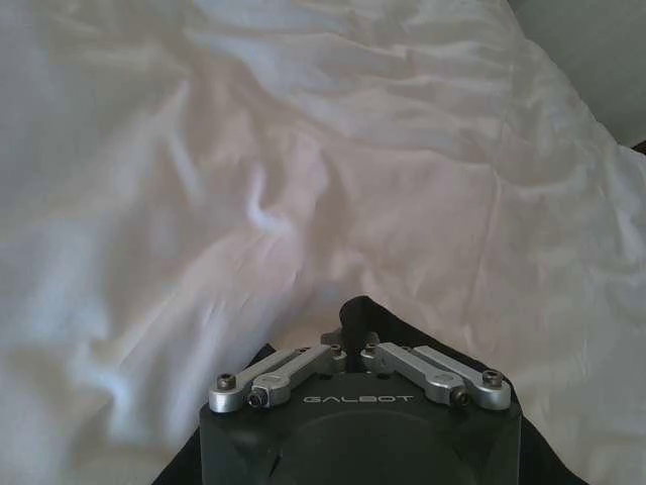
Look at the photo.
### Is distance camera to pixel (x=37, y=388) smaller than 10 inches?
yes

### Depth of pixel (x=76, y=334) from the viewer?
7.0 inches

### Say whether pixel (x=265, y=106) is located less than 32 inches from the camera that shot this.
yes

